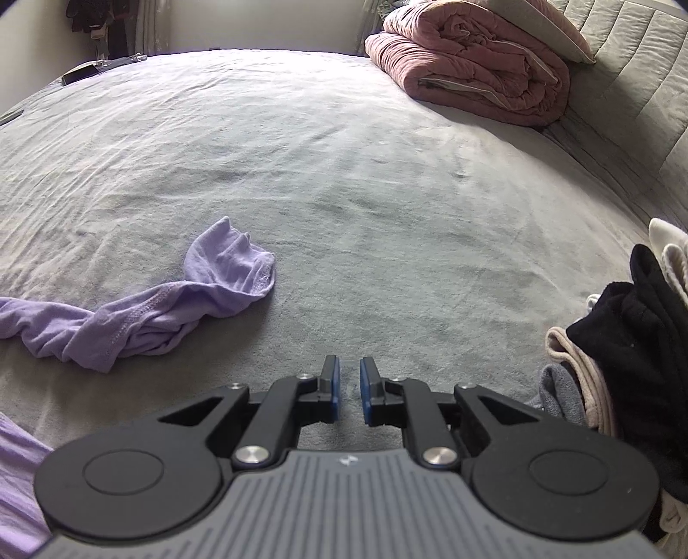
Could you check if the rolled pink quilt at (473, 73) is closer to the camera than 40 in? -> Yes.
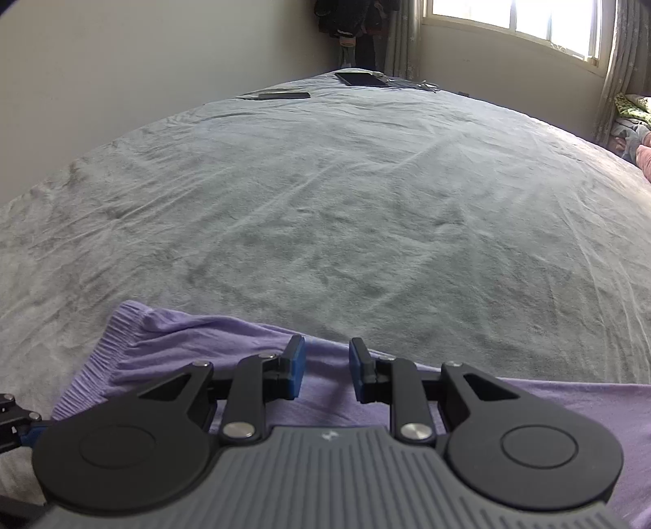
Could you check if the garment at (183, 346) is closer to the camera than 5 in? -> No.
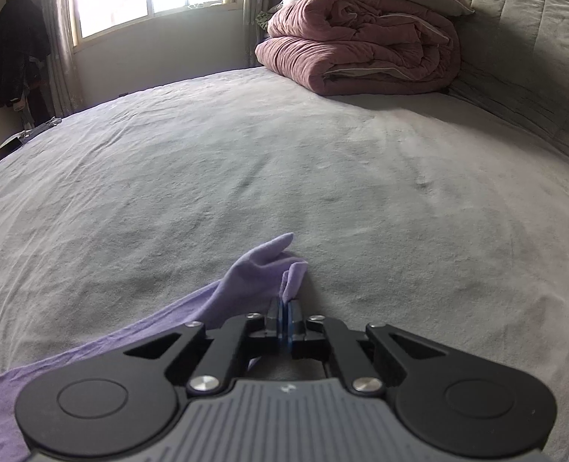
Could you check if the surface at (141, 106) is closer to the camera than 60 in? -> Yes.
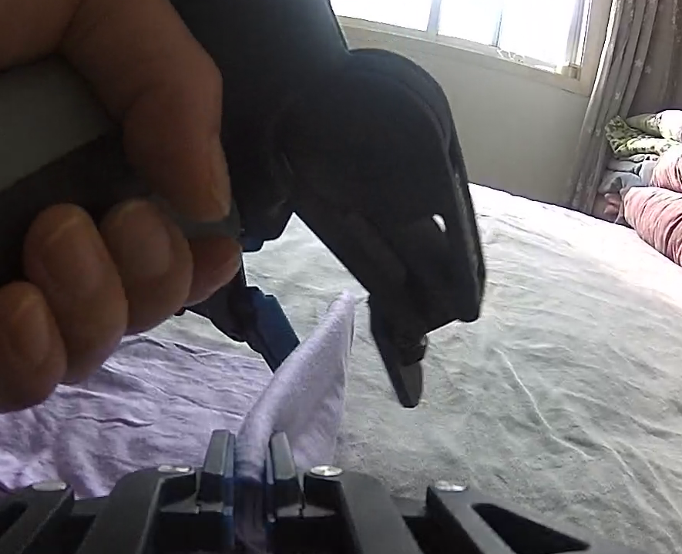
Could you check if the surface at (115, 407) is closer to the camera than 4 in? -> No.
